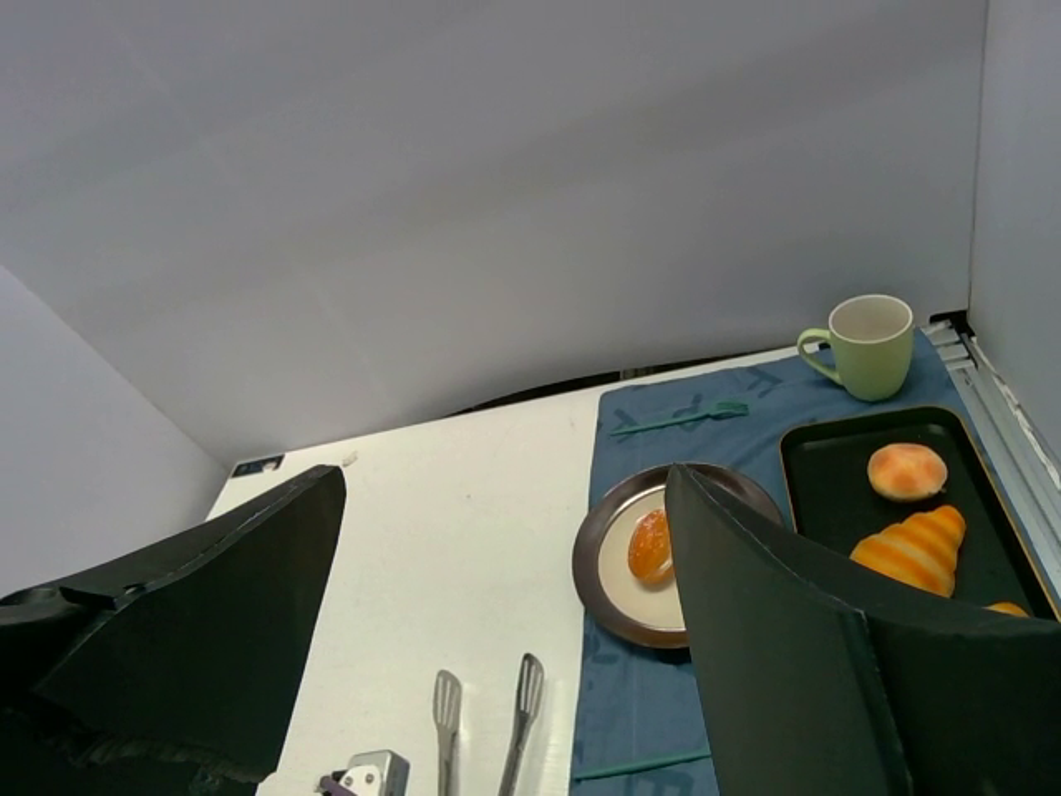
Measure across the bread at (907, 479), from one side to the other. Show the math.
Real size ≈ 5.8 cm
Edge pixels: (907, 443), (907, 501)
Apparent size = 501 − 443 = 58 px
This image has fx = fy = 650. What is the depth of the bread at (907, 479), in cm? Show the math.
Distance = focal length × real size ÷ apparent size = 650 × 5.8 ÷ 58 = 65.0 cm
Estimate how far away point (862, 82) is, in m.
0.62
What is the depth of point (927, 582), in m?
0.54
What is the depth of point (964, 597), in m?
0.56
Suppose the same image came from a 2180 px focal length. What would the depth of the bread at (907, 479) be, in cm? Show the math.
Distance = focal length × real size ÷ apparent size = 2180 × 5.8 ÷ 58 = 218.0 cm
